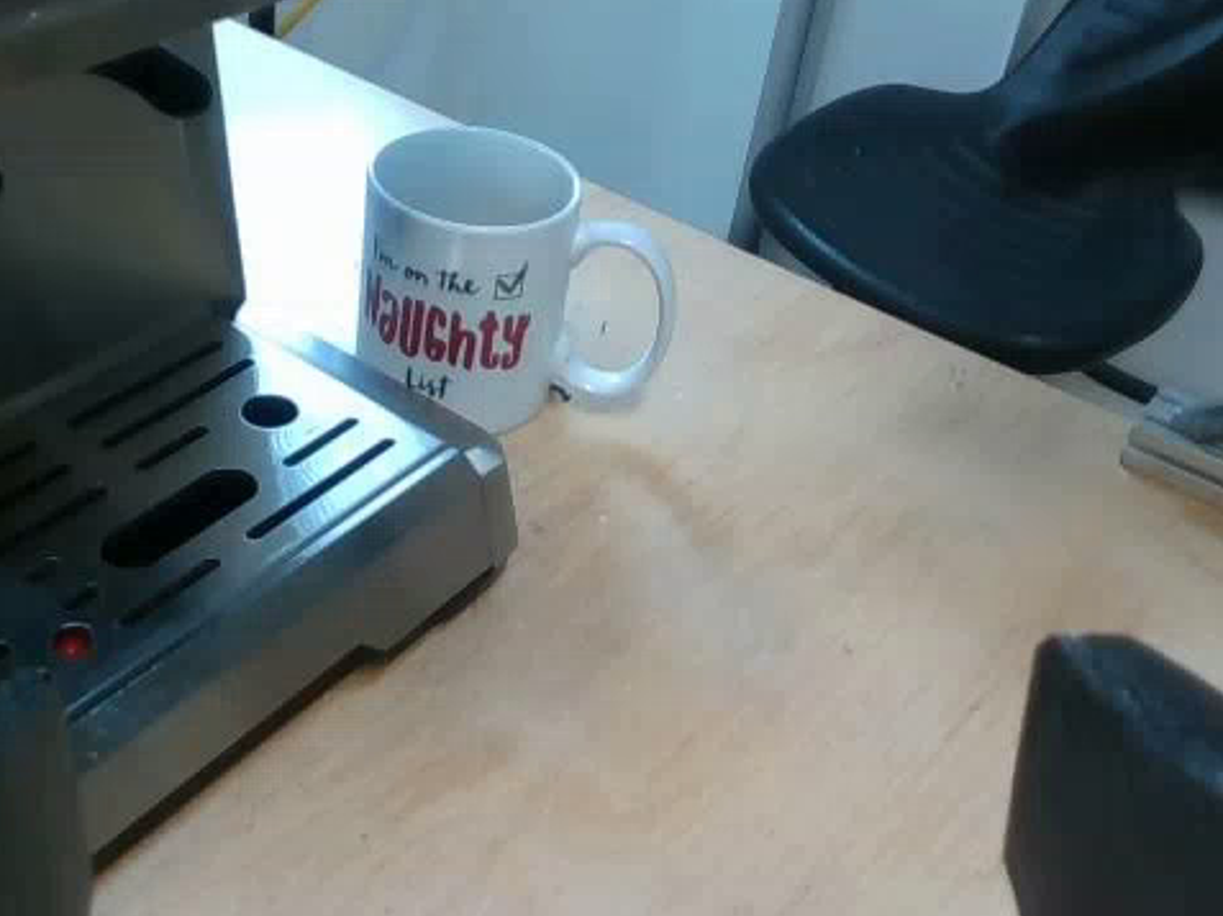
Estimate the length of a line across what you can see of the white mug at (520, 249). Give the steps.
Physical size ≈ 11.3 cm
Endpoints: (509, 430), (528, 141)
Size in pixels = √((528 - 509)² + (430 - 141)²) = 290 px
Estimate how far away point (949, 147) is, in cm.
124.6
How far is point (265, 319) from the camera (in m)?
0.558
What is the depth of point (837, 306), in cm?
71.6
